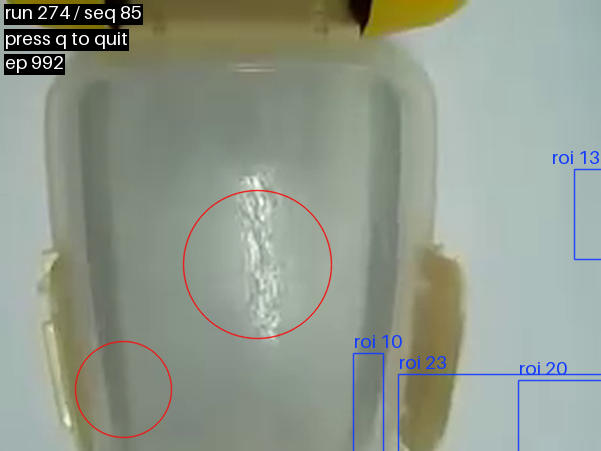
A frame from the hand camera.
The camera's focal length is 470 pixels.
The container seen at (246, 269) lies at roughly 0.15 m from the camera.
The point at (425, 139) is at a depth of 0.15 m.
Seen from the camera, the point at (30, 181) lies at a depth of 0.15 m.
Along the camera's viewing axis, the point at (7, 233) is 0.15 m out.
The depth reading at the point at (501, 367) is 0.19 m.
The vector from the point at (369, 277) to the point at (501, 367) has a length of 0.09 m.
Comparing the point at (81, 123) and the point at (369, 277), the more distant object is the point at (369, 277).
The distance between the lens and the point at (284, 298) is 0.15 m.
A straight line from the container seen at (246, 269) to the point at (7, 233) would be 0.09 m long.
